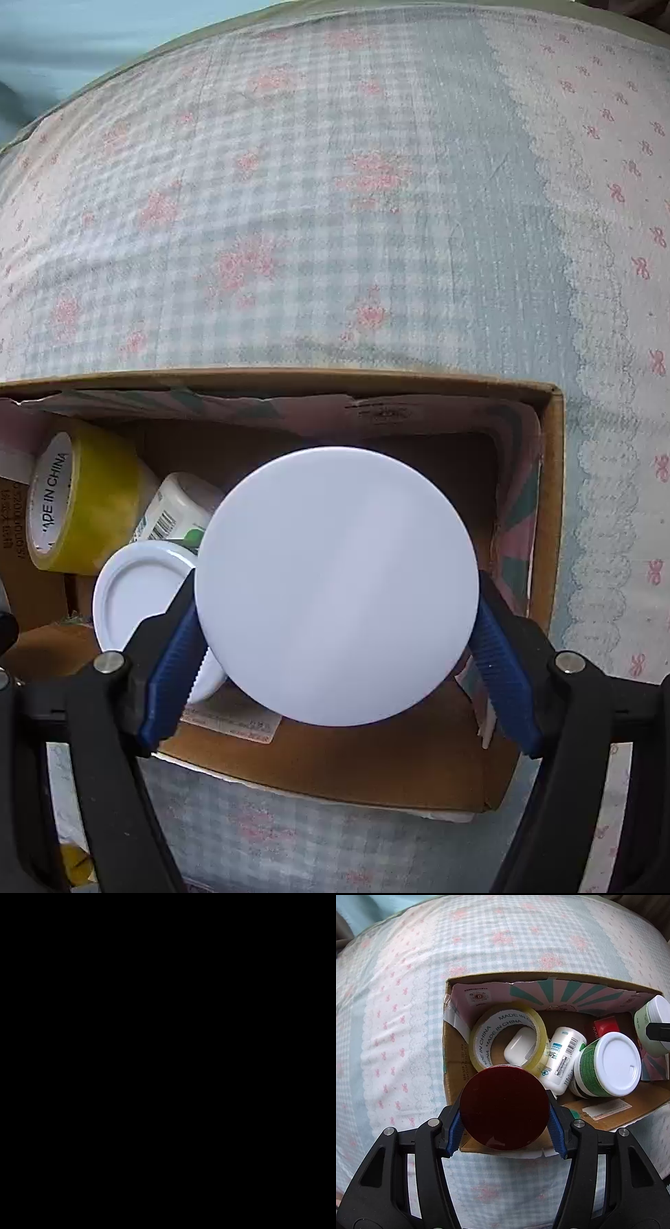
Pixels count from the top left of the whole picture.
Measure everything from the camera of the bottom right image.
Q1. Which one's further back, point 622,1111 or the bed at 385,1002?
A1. The bed at 385,1002, I'd say.

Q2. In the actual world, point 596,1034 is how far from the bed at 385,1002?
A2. My estimate is 38.7 centimeters.

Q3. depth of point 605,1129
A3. Estimated at 13.0 centimeters.

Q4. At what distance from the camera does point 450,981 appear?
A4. It's roughly 14.0 centimeters from the lens.

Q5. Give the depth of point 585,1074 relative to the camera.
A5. Roughly 15.2 centimeters.

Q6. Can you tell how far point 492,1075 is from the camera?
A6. It's 9.4 centimeters away.

